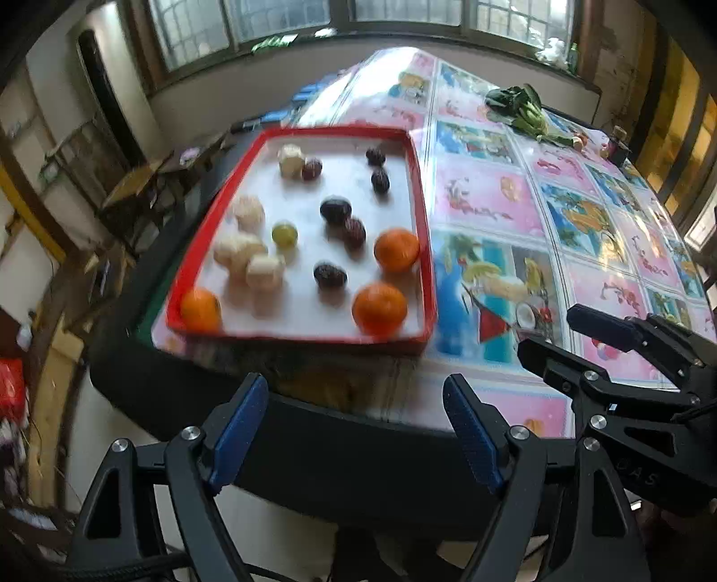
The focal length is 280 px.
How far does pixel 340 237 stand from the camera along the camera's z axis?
0.806ft

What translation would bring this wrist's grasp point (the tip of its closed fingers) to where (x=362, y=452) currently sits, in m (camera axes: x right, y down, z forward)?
(0.005, 0.056, 0.020)

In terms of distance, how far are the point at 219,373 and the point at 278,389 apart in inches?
2.04

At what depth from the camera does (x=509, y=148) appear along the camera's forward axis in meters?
0.338

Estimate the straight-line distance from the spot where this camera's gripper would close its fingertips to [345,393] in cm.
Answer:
5.5

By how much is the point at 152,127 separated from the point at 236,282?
190.5 cm

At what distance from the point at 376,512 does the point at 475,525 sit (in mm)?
64

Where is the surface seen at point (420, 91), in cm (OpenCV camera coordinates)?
(12.4, -40.3, 40.4)

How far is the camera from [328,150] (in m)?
0.330

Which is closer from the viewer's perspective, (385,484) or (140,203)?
(385,484)

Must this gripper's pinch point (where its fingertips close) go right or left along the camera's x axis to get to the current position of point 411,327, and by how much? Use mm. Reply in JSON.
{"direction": "right", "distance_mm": 41}

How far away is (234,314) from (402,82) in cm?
50.9

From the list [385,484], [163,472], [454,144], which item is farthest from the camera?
[454,144]

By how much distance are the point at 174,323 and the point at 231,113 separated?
167.5cm

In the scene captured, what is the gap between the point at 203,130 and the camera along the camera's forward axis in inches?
52.25

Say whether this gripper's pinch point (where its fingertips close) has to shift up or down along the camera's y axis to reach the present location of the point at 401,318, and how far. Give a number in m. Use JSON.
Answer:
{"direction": "up", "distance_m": 0.024}

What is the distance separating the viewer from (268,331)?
203 millimetres

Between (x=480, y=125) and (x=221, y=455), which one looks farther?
(x=480, y=125)

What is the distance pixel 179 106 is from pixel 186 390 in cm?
191.9

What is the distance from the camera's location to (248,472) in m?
0.148

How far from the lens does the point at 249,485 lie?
143 millimetres

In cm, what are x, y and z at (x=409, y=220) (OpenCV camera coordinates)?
(5.2, -8.0, 25.5)

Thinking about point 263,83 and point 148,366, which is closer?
point 148,366

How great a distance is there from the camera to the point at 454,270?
224 mm

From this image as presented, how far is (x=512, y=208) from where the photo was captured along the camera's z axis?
0.264 metres

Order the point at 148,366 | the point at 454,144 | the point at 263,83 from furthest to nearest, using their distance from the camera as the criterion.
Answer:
the point at 263,83, the point at 454,144, the point at 148,366

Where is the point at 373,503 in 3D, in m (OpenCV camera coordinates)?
(0.011, 0.121, 0.134)
